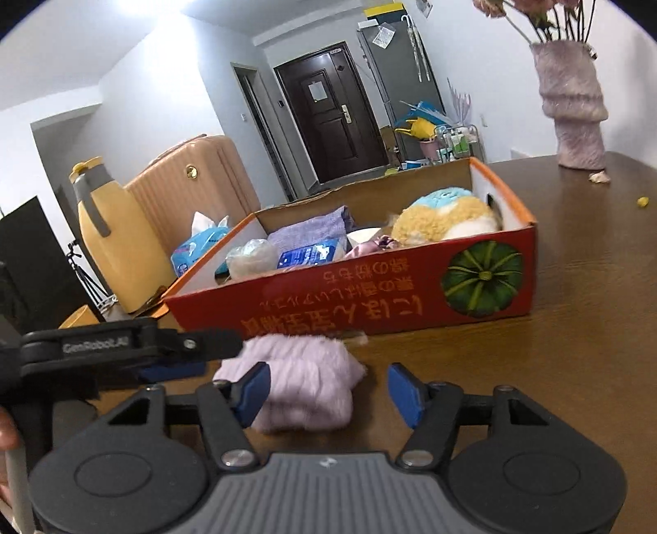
Give the pixel coordinates of a plush toy.
x=444, y=214
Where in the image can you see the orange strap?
I can't tell, because I don't see any orange strap.
How far is the point at x=414, y=137 away from the point at x=443, y=374? [centimetres]
The distance is about 275.0 centimetres.
Estimate the camera's range to the suitcase. [centimetres]
Its depth is about 51.1 centimetres.
Locate the yellow flask and estimate the distance from the camera (centimetres).
x=107, y=246, 43.1 centimetres
